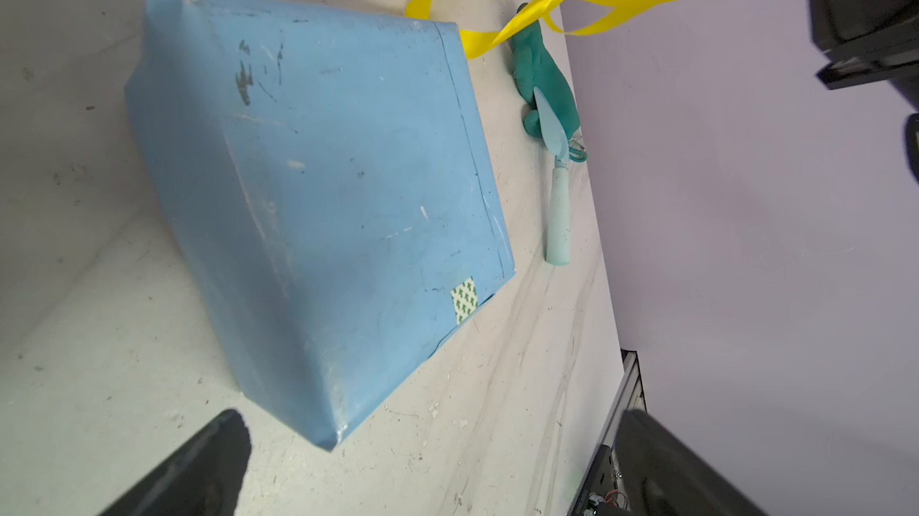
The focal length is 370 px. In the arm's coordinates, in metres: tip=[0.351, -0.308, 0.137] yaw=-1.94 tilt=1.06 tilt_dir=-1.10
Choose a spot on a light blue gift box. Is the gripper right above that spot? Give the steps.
Light blue gift box: pixel (304, 115)
Spot straight below the gripper: (345, 408)
Offset right in the image ~ -0.025 m
Offset up in the image ~ 0.086 m
Image right, in the arm's axes = (cos(yaw), sin(yaw)) = (cos(-1.94), sin(-1.94)) = (-0.361, -0.933)
Image up, in the arm's axes = (-sin(yaw), cos(yaw)) = (0.933, -0.361)
Move = offset right * image right + offset up * image up = -0.025 * (-0.361, -0.933) + 0.086 * (0.933, -0.361) = (0.089, -0.008) m
New position = tip + move = (0.351, -0.308) + (0.089, -0.008) = (0.440, -0.316) m
Length of the move = sqrt(0.089**2 + (-0.008)**2) = 0.089 m
Lined up (within 0.02 m)? 0.089 >= 0.02, so no
